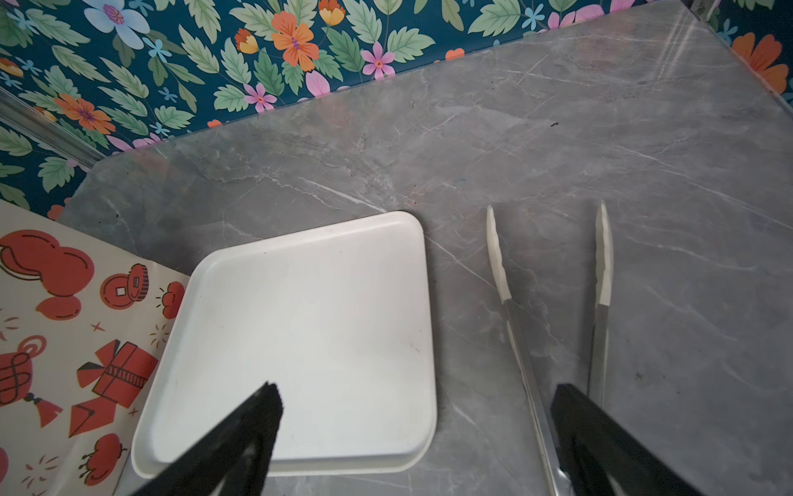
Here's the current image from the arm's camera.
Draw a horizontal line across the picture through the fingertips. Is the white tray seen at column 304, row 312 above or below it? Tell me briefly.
In the picture, the white tray seen at column 304, row 312 is above the fingertips.
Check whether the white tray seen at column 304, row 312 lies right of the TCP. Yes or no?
No
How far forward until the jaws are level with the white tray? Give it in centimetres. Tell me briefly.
17.3 cm more.
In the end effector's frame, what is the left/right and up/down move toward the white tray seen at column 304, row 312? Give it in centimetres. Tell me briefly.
Move 11.6 cm to the left and 11.2 cm down.
